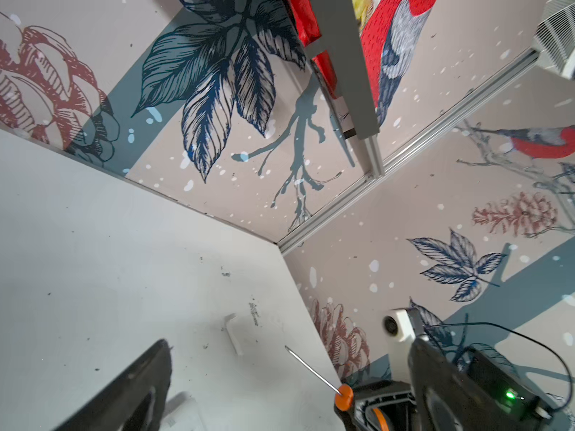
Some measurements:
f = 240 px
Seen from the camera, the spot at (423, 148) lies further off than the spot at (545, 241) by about 20 centimetres.
